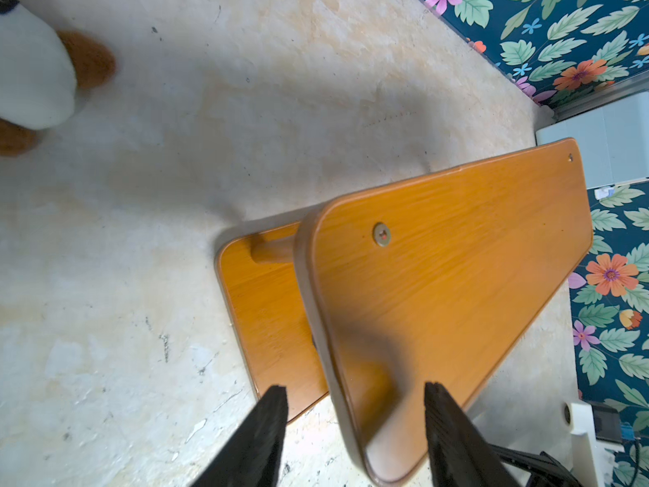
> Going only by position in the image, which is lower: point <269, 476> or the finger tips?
In the image, point <269, 476> appears lower than the finger tips.
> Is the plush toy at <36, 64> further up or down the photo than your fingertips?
In the photo, the plush toy at <36, 64> appears further up.
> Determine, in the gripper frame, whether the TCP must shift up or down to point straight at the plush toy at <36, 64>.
Shift up.
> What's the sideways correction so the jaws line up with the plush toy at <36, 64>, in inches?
About 6.1 inches left, I think.
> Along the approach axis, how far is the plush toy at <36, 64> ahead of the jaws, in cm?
Something like 9.1 centimeters.
